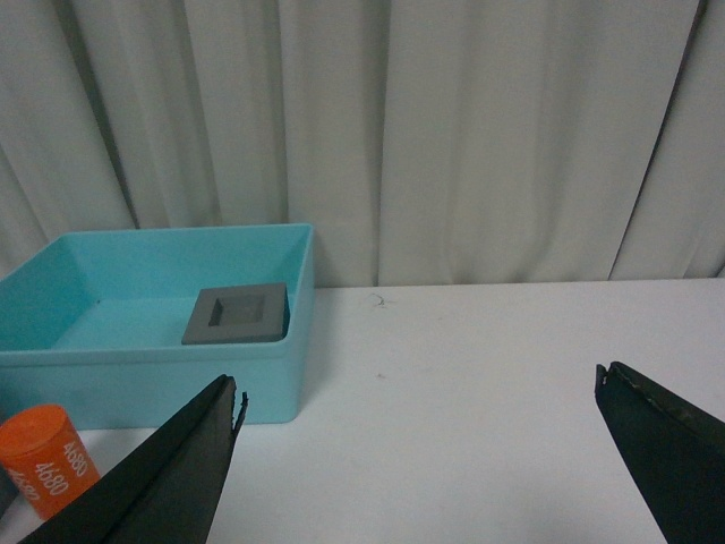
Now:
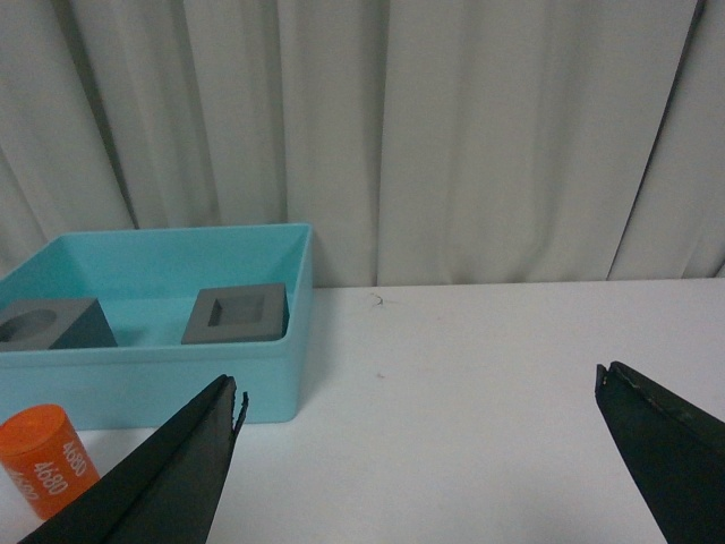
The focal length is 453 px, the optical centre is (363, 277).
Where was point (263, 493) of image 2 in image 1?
[264, 493]
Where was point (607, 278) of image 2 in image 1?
[609, 278]
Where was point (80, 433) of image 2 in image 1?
[81, 433]
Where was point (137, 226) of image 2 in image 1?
[138, 225]
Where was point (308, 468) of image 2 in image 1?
[309, 469]
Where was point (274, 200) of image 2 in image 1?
[275, 200]
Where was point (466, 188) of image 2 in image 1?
[467, 188]
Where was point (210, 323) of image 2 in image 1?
[210, 323]
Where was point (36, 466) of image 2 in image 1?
[37, 466]
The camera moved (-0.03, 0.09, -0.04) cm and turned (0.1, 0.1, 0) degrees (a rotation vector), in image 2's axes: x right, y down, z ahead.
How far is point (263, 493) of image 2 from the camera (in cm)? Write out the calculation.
Same point in image 1: (264, 493)
Lens distortion: small
Without the rotation = (264, 493) rotated by (-0.1, -0.1, 0) degrees = (263, 494)
Shift in y = 494 - 493 = 1 px, too small to triangulate
Depth by eye ≈ 36.3 cm
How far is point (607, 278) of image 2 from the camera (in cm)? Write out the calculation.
Same point in image 1: (609, 278)
Lens distortion: small
Without the rotation = (609, 278) rotated by (-0.1, -0.1, 0) degrees = (608, 279)
Shift in x = 608 - 607 = 1 px, too small to triangulate
Depth by eye ≈ 62.5 cm
